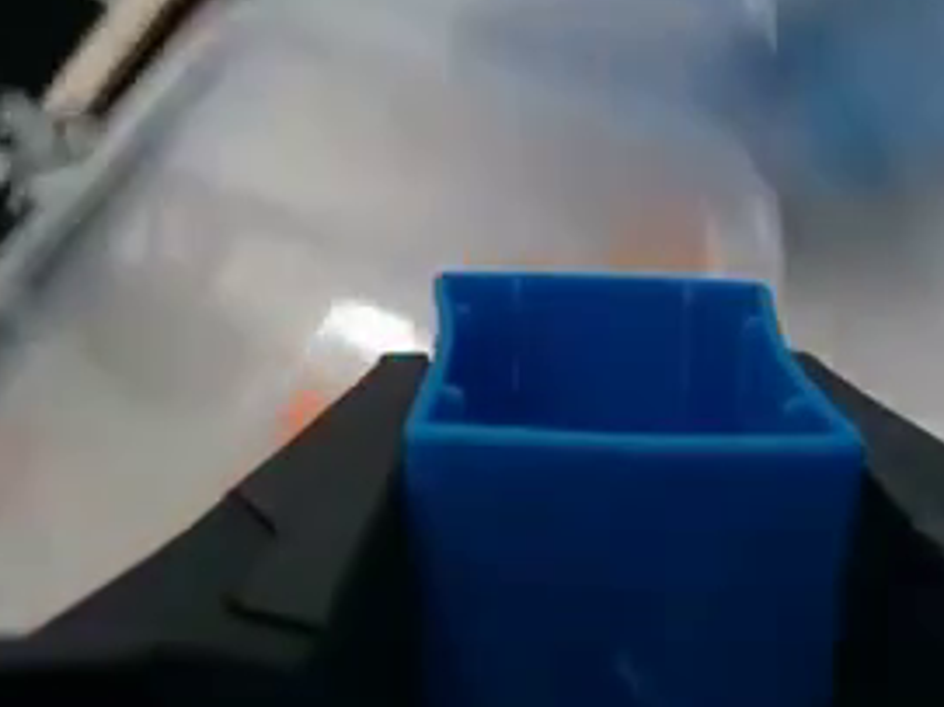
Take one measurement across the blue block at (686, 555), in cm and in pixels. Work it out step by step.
Actual size ~ 2.8 cm
Opposite edges: (416, 555), (844, 555)
Size in pixels = 844 - 416 = 428 px
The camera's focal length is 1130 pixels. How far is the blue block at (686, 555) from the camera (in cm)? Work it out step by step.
Distance from the camera = focal length * actual size / size in pixels = 1130 * 2.8 / 428 = 7.4 cm
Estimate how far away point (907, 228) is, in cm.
36.6
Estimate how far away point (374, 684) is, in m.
0.07
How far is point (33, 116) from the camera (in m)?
0.77
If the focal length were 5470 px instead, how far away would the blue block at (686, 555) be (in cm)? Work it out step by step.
Distance from the camera = focal length * actual size / size in pixels = 5470 * 2.8 / 428 = 35.8 cm
